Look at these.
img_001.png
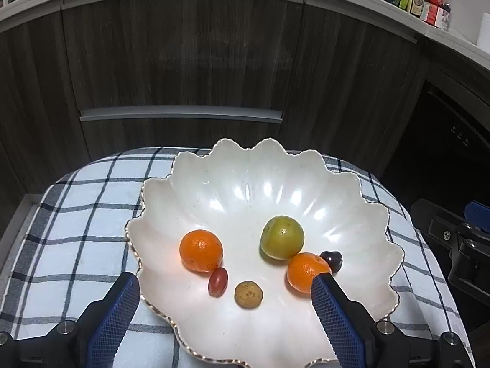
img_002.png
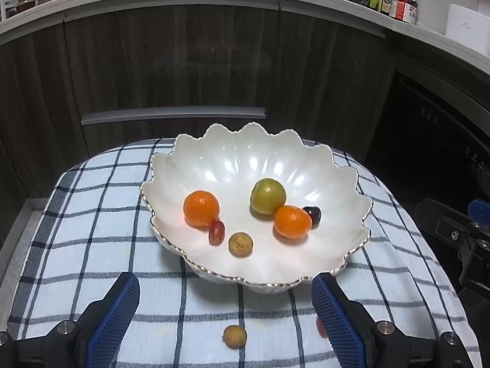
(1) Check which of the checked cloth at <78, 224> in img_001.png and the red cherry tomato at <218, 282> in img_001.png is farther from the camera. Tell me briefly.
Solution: I'd go with the checked cloth.
